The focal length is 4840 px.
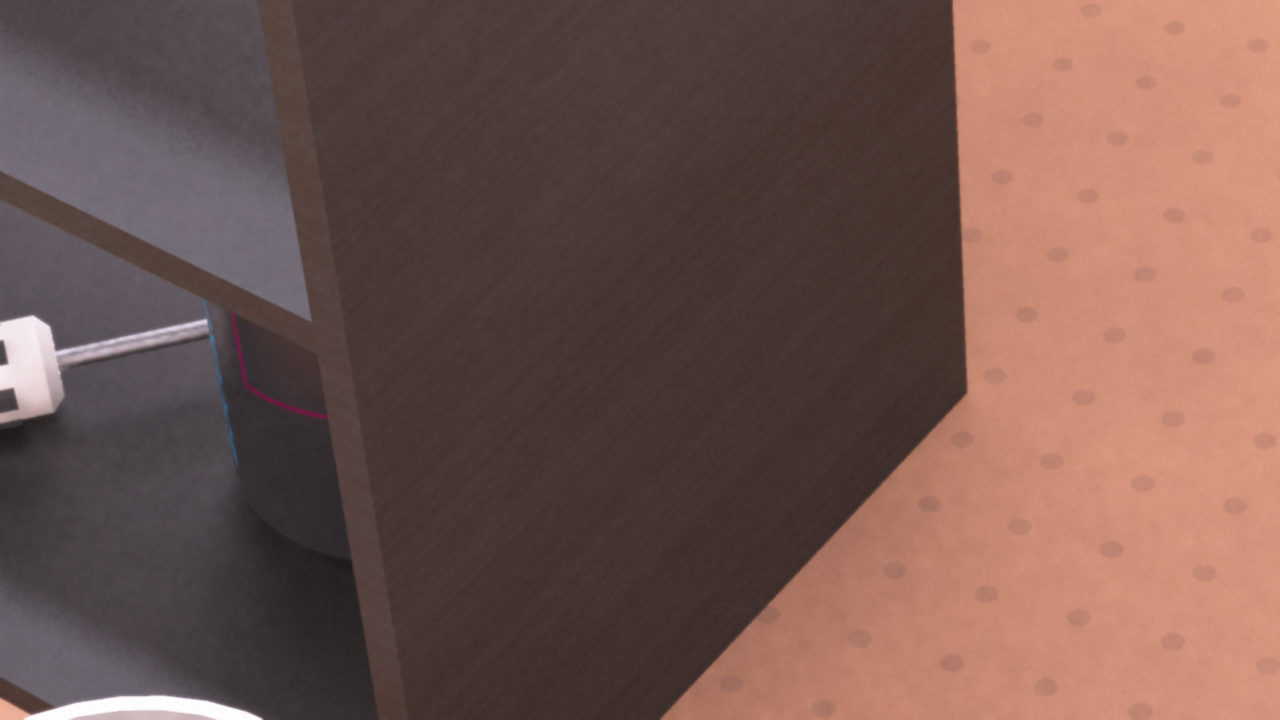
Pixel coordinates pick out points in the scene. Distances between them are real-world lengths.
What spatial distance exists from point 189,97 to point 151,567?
0.163 meters

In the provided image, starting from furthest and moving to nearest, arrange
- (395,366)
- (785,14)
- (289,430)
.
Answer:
(289,430) → (785,14) → (395,366)

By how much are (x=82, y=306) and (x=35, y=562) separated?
7.7cm

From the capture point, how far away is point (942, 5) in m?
0.955

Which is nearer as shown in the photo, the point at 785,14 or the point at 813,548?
the point at 785,14

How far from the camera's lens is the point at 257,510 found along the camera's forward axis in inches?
39.54

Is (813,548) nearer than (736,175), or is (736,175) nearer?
(736,175)

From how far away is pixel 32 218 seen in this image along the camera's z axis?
3.560ft

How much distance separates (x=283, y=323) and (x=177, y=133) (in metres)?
0.051

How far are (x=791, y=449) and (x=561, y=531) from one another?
0.081 m

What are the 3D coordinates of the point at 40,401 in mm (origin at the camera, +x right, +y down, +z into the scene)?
(-127, 9, 1027)

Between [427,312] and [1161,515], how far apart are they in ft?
0.731

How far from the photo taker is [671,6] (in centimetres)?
86.9

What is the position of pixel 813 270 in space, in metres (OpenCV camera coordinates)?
(0.034, -0.018, 0.954)

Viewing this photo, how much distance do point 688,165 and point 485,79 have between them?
7.9cm

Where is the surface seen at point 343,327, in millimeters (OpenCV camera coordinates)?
(-50, -6, 820)

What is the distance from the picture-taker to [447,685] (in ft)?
2.944

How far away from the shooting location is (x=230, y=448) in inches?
40.48

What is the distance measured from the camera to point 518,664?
917 mm

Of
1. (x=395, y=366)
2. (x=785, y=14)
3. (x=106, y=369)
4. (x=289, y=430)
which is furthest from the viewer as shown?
(x=106, y=369)

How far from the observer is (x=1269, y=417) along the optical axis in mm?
1023

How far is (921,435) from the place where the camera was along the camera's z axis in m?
1.024
